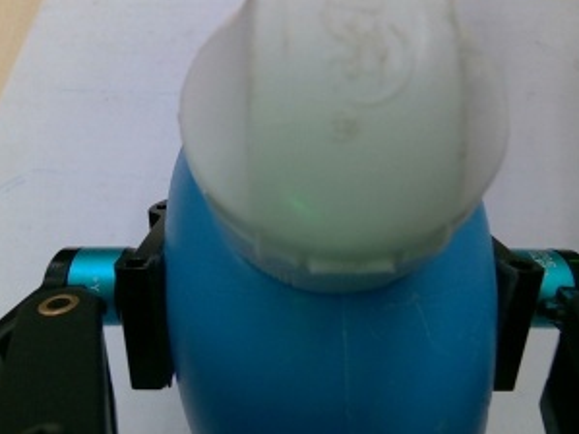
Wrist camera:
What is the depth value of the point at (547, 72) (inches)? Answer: 12.5 in
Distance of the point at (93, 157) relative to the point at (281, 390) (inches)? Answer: 11.1 in
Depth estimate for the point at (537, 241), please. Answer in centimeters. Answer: 27.1 cm
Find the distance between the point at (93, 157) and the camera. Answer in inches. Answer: 11.7 in
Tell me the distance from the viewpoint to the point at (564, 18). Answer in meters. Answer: 0.338 m
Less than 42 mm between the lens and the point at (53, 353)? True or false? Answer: False
